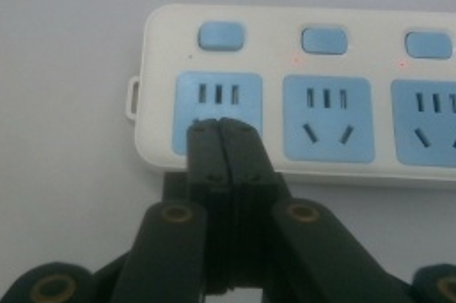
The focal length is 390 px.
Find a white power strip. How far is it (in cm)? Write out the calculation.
Position in the image: (389, 98)
Edge pixels: (342, 181), (348, 11)
Apparent size = √((348 − 342)² + (181 − 11)²) = 170 px
Real size ≈ 7.1 cm
Depth = focal length × real size / apparent size = 390 × 7.1 / 170 = 16.3 cm
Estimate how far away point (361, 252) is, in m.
0.06
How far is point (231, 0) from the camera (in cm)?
19.7
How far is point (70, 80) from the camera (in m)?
0.19
